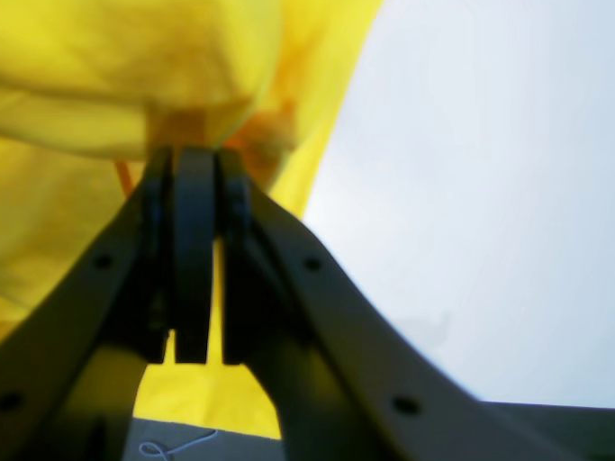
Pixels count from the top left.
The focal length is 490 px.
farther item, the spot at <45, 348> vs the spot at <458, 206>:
the spot at <458, 206>
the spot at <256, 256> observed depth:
3.4 in
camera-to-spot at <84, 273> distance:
3.0 in
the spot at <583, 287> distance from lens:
8.5 in
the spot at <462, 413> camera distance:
2.5 in
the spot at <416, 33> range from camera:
6.2 in
